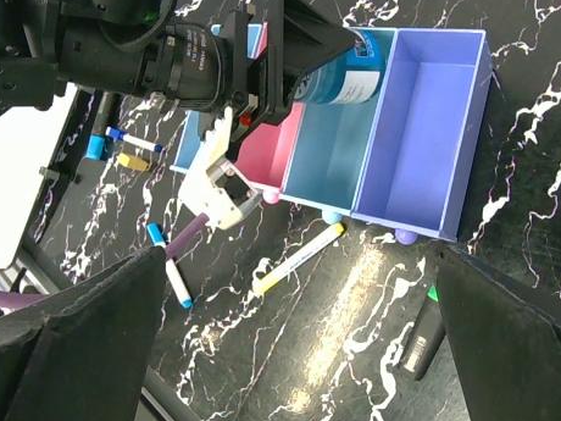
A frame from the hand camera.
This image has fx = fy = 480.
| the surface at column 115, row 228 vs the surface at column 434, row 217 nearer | surface at column 434, row 217 |
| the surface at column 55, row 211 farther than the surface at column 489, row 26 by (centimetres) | 33.4 |
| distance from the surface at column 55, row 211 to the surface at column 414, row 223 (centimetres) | 57.6 |
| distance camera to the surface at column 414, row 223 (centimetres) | 44.0 |
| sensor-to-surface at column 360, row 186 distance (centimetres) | 40.7 |
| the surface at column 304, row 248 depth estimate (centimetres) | 50.4 |
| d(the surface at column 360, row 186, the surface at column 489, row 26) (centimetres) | 19.8 |
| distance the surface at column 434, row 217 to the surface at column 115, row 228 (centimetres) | 44.7 |
